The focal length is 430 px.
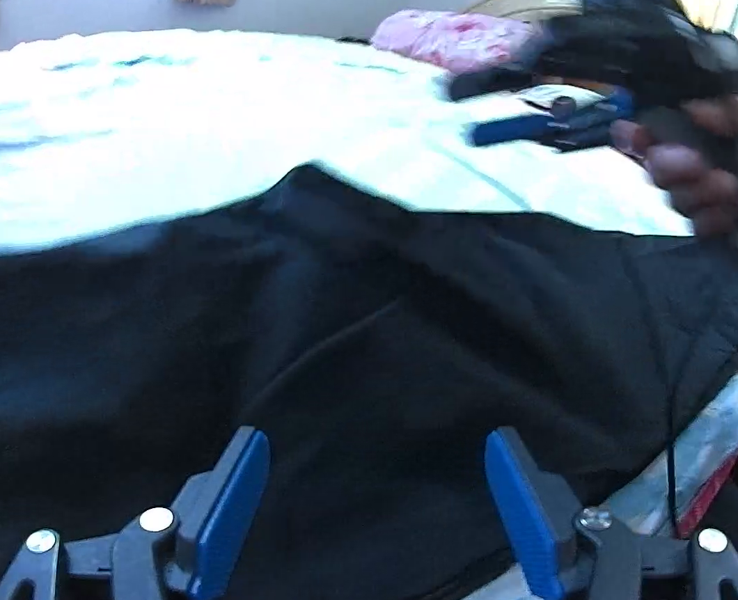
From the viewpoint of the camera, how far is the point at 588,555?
0.061m

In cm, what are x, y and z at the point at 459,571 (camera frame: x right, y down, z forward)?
(3.3, 9.7, 12.8)

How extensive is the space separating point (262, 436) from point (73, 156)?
34.8 centimetres

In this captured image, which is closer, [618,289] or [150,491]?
[150,491]

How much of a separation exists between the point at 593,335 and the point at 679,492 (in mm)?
116

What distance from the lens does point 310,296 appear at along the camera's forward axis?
8.05 inches

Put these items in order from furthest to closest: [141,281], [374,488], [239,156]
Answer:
[239,156] > [141,281] > [374,488]

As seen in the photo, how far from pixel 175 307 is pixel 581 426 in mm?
206

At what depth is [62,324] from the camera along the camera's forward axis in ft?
0.454

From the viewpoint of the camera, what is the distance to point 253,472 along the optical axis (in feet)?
0.316

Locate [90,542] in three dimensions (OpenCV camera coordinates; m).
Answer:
(-0.057, 0.048, 0.062)

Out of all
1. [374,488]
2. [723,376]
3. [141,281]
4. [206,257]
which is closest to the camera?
[374,488]

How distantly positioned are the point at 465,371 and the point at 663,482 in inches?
5.58

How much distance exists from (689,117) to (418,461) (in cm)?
21.2

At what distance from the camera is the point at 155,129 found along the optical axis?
1.211ft

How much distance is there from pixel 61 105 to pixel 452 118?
0.553 meters

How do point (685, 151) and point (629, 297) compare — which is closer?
point (685, 151)

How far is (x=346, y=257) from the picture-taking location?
0.227m

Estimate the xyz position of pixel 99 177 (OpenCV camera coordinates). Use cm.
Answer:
(-21.3, -10.0, 28.1)

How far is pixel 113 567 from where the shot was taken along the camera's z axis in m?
0.053

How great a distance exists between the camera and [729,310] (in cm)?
30.7

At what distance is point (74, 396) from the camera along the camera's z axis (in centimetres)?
12.4

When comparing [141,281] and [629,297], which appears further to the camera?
[629,297]
